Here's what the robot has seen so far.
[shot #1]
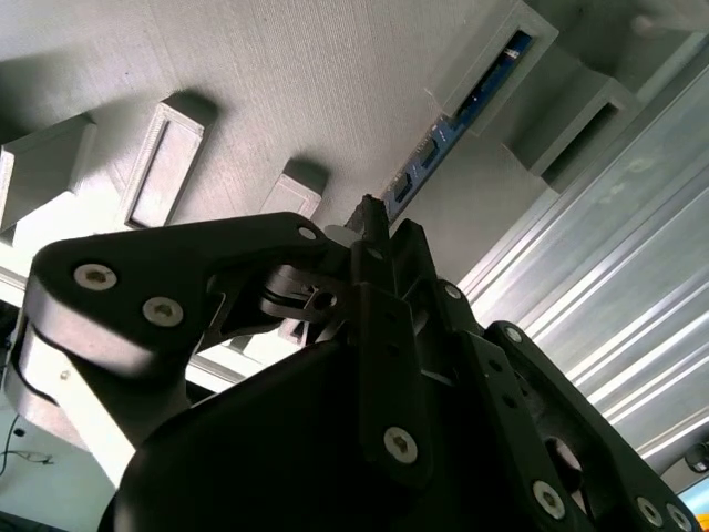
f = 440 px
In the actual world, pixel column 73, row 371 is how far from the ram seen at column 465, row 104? 12.1 cm
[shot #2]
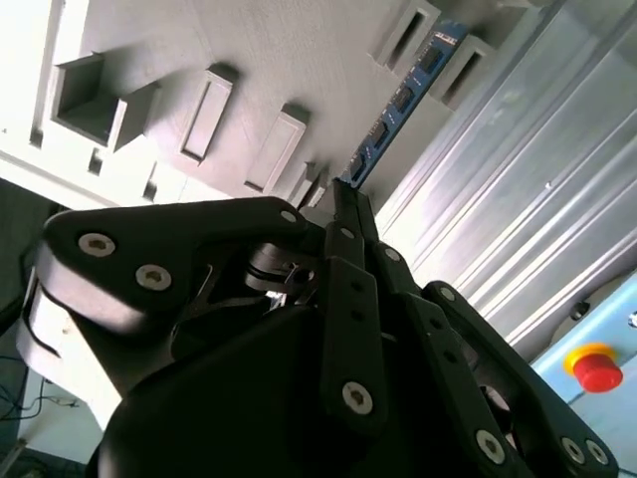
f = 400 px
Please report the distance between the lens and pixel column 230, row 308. 10.7 cm
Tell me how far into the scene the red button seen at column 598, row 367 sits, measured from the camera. 28.0 cm
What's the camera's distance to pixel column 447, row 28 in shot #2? 15.7 cm
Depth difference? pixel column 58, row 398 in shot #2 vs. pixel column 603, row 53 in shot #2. 141.4 cm
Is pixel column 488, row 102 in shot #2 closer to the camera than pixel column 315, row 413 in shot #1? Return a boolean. false
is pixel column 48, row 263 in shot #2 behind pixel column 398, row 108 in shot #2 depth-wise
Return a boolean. false
